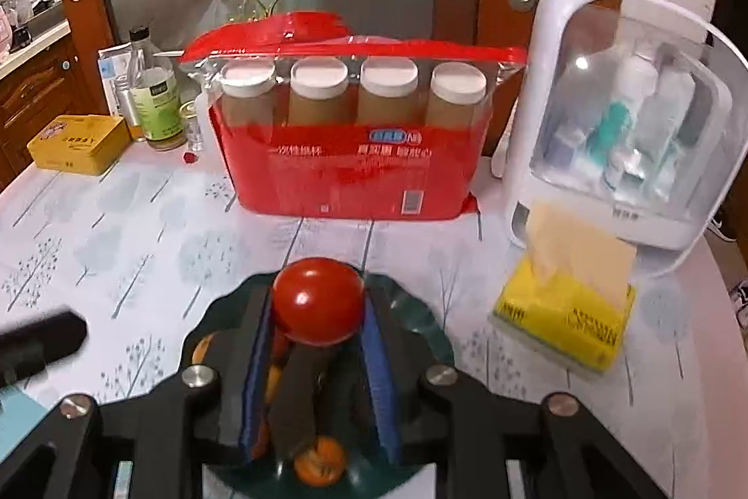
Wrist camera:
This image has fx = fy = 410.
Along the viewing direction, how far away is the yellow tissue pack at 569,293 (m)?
0.305 m
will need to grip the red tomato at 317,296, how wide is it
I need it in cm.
2.6 cm
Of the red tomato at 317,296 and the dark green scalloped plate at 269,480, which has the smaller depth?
the red tomato
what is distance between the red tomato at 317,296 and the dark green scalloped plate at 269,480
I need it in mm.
248 mm
